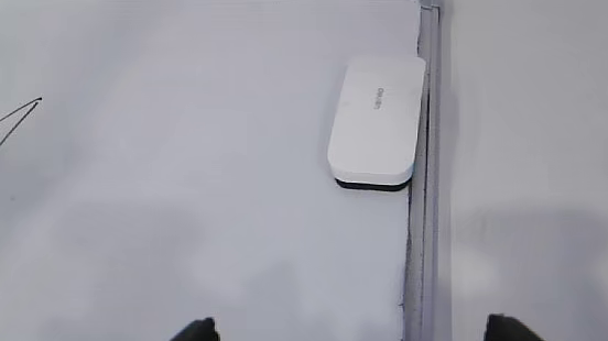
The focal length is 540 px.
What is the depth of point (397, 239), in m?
0.36
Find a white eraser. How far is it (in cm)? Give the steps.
Location: (376, 125)
Opposite edges: (337, 114), (417, 124)
Apparent span = √((417 − 337)² + (124 − 114)²) = 81 px
Physical span ≈ 6.0 cm
Depth = focal length × physical span ÷ apparent span = 540 × 6.0 ÷ 81 = 40.0 cm
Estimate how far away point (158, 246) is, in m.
0.37
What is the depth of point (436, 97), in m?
0.45
